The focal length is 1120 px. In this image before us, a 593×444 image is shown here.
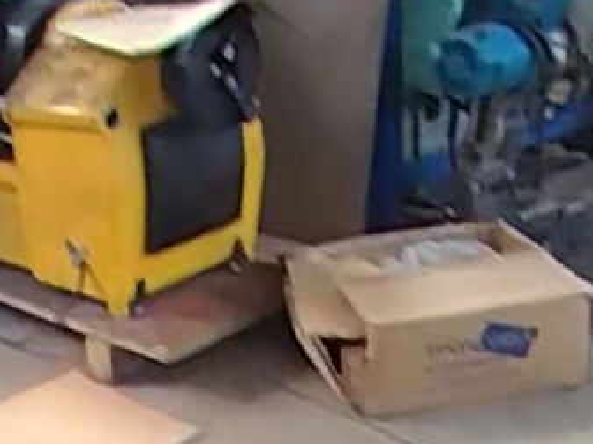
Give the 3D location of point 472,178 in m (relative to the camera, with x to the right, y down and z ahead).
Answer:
(0.314, -0.078, 2.034)

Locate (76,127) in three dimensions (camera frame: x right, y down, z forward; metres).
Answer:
(-0.306, -0.132, 1.547)

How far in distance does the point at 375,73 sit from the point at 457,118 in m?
0.16

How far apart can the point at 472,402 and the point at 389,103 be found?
0.83 meters

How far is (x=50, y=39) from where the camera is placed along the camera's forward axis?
5.560ft

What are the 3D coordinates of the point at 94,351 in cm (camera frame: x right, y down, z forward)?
(-28.7, 18.5, 158.6)

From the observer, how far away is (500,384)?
1.44m

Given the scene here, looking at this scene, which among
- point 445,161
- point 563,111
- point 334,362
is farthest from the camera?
point 563,111

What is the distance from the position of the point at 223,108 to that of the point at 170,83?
0.10m

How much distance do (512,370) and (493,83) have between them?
2.008 ft

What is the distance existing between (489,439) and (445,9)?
2.996 ft

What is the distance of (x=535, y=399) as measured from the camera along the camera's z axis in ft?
4.73

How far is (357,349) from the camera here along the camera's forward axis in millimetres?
1386

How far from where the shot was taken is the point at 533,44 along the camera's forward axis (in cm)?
189.2

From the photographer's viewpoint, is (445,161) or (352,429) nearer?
(352,429)

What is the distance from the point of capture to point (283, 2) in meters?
2.02

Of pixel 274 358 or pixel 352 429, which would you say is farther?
pixel 274 358

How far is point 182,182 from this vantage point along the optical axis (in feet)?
5.06

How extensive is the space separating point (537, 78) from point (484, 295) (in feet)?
2.00

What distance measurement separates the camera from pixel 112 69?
155.6cm

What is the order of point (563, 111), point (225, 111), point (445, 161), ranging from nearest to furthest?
point (225, 111) → point (445, 161) → point (563, 111)

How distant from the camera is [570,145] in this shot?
2.45 m

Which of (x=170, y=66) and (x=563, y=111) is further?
(x=563, y=111)
